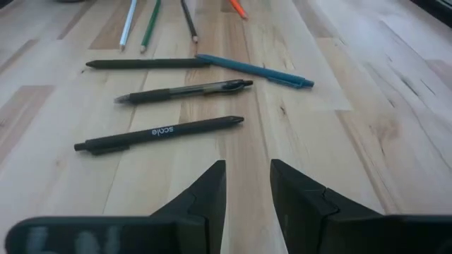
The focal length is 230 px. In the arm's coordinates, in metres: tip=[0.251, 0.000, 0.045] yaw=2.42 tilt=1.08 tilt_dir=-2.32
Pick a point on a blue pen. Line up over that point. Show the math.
Blue pen: pixel (291, 80)
Spot straight below the gripper: (238, 216)
Offset right in the picture ~ 0.063 m
Offset up in the picture ~ 0.148 m
Picture right, in the arm's axes = (cos(yaw), sin(yaw)) = (cos(2.42), sin(2.42)) = (-0.751, 0.661)
Picture up, in the arm's axes = (-sin(yaw), cos(yaw)) = (-0.661, -0.751)
Move = offset right * picture right + offset up * picture up = 0.063 * (-0.751, 0.661) + 0.148 * (-0.661, -0.751) = (-0.145, -0.070) m
Target = tip + move = (0.251, 0.000) + (-0.145, -0.070) = (0.106, -0.070) m
Length of the move = sqrt((-0.145)**2 + (-0.070)**2) = 0.161 m
Lined up already (within 0.02 m)? 0.161 >= 0.02, so no
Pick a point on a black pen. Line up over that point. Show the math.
Black pen: pixel (110, 144)
Spot straight below the gripper: (238, 216)
Offset right in the picture ~ -0.106 m
Offset up in the picture ~ 0.056 m
Picture right, in the arm's axes = (cos(yaw), sin(yaw)) = (cos(2.42), sin(2.42)) = (-0.751, 0.661)
Picture up, in the arm's axes = (-sin(yaw), cos(yaw)) = (-0.661, -0.751)
Move = offset right * picture right + offset up * picture up = -0.106 * (-0.751, 0.661) + 0.056 * (-0.661, -0.751) = (0.043, -0.112) m
Target = tip + move = (0.251, 0.000) + (0.043, -0.112) = (0.294, -0.112) m
Length of the move = sqrt(0.043**2 + (-0.112)**2) = 0.120 m
Lined up already (within 0.02 m)? 0.120 >= 0.02, so no
